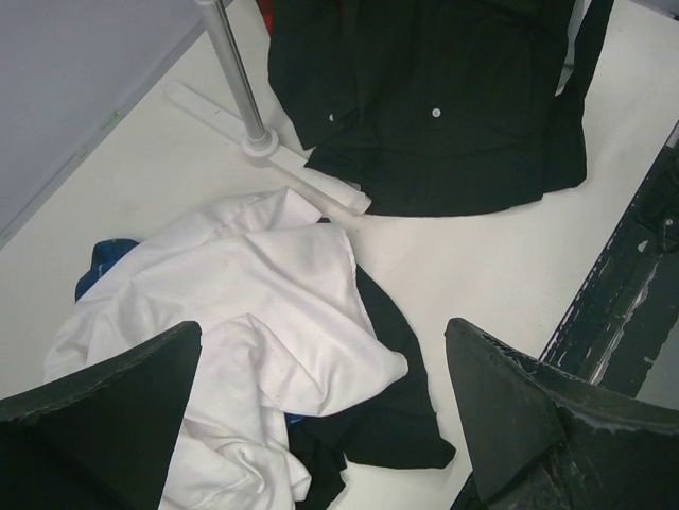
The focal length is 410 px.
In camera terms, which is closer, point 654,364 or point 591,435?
point 591,435

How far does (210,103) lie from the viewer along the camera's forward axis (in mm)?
626

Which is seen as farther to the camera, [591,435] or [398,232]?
[398,232]

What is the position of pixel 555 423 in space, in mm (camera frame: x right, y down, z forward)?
(38, 30, 74)

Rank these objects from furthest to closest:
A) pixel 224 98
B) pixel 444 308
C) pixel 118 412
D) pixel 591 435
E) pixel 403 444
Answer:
1. pixel 224 98
2. pixel 444 308
3. pixel 403 444
4. pixel 118 412
5. pixel 591 435

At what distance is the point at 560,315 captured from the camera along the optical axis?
0.525 meters

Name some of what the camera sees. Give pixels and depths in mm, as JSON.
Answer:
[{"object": "crumpled white shirt", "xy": [255, 298], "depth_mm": 482}]

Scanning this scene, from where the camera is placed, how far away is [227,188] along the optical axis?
60.4 centimetres

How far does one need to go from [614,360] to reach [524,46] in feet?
1.330

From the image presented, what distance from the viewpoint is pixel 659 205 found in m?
0.549

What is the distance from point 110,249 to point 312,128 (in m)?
0.326

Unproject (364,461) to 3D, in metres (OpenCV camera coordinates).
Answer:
(0.023, 0.239, 0.484)

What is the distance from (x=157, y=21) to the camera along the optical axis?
2.142 feet

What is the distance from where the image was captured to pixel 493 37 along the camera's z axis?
530 mm

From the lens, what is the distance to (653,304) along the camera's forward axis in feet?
1.690

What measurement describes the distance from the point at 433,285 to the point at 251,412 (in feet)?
0.896

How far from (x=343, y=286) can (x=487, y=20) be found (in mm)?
389

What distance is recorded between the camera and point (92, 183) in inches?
24.55
